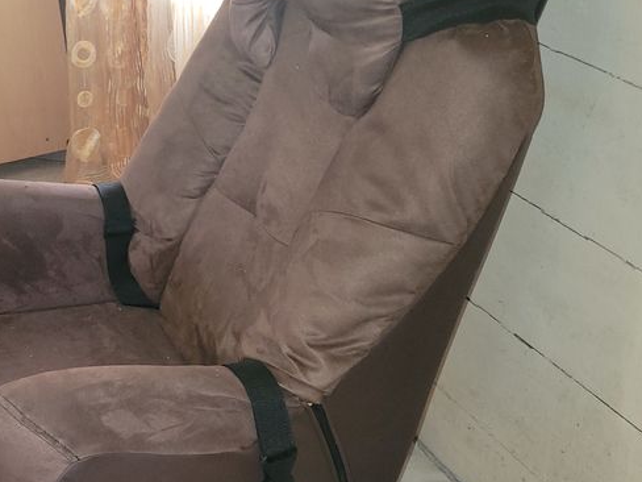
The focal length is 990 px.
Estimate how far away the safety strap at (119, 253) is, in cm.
154.2
